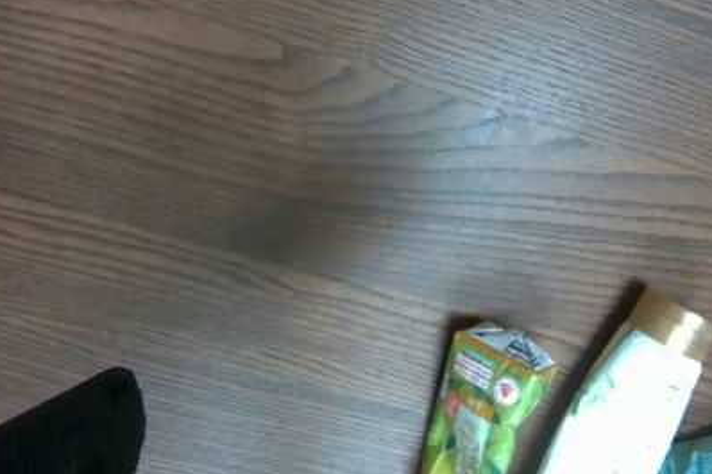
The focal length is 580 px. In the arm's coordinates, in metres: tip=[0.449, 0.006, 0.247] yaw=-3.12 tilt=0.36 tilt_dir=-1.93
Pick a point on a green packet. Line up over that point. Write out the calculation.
Green packet: pixel (498, 371)
Where the gripper would land: (378, 203)
Offset right in the image: about 0.062 m
Offset up in the image: about -0.086 m
Image right, in the arm's axes = (cos(yaw), sin(yaw)) = (cos(-3.12), sin(-3.12)) = (-1.000, -0.022)
Image up, in the arm's axes = (-sin(yaw), cos(yaw)) = (0.022, -1.000)
Move = offset right * image right + offset up * image up = 0.062 * (-1.000, -0.022) + (-0.086) * (0.022, -1.000) = (-0.064, 0.085) m
Target = tip + move = (0.449, 0.006) + (-0.064, 0.085) = (0.385, 0.091) m
Length of the move = sqrt((-0.064)^2 + 0.085^2) = 0.106 m
Already lined up (within 0.02 m)? 0.106 >= 0.02, so no
